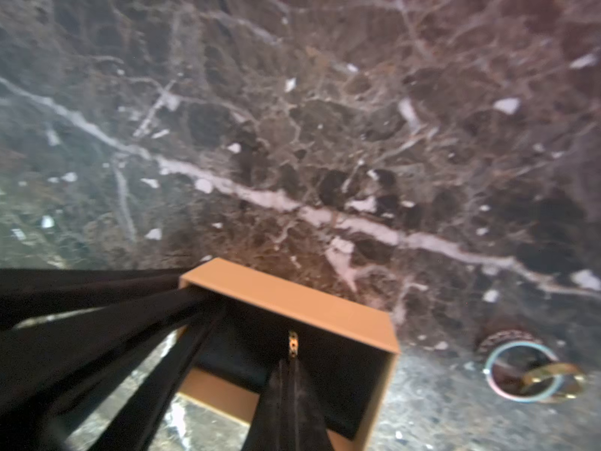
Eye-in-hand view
From the viewpoint of this photo, pixel <577, 356> is 9.4 centimetres away.
The distance from the camera to pixel <166, 162> is 11.1 centimetres.
For pixel <65, 167> versus pixel <546, 73>, closer to the camera is pixel <546, 73>.
The photo places pixel <330, 246> at a depth of 10.3 centimetres.
Looking through the camera, pixel <385, 85> is about 9.1 centimetres away.
The straight-line distance between pixel <65, 167> and pixel <166, 162> is 6.1 centimetres.
